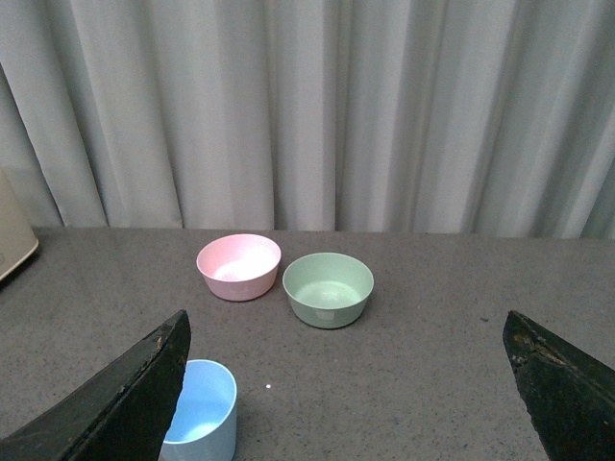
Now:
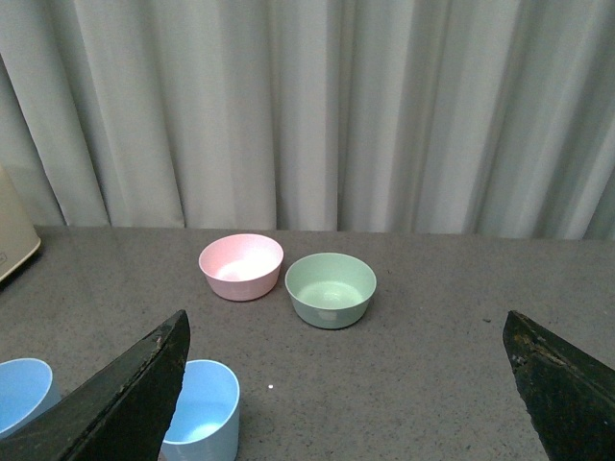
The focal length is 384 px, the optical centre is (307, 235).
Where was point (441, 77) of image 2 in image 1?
[438, 77]
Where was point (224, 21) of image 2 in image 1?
[221, 22]
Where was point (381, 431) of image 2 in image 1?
[378, 430]
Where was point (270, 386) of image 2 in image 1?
[268, 386]
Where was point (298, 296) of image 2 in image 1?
[296, 296]
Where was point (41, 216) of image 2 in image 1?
[39, 217]
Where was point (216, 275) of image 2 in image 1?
[214, 275]
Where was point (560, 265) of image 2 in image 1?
[558, 264]
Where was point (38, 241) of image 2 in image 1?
[36, 242]
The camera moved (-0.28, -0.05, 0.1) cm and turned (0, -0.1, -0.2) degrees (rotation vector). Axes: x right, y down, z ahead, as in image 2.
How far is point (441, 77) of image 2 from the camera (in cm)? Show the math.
Same point in image 1: (438, 77)
Lens distortion: small
Corrected for the turn = (438, 77) rotated by (0, 0.1, 0.2) degrees = (439, 77)
Parallax in x = 439 - 441 = -2 px, too small to triangulate
Depth by eye: about 61.3 cm
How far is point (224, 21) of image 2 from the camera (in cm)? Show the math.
Same point in image 1: (221, 22)
Lens distortion: small
Corrected for the turn = (221, 22) rotated by (0, 0.1, 0.2) degrees = (222, 22)
Parallax in x = 222 - 224 = -2 px, too small to triangulate
Depth by eye: about 53.6 cm
